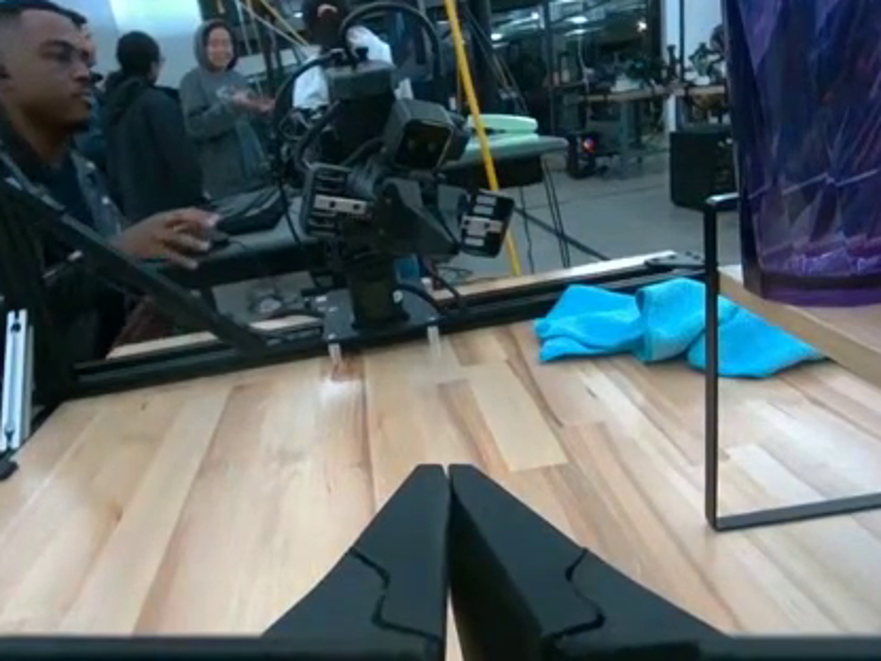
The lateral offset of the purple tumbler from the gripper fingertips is 134 mm to the right.
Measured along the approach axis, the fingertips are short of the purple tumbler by 155 mm.
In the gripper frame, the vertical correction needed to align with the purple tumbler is 80 mm up.
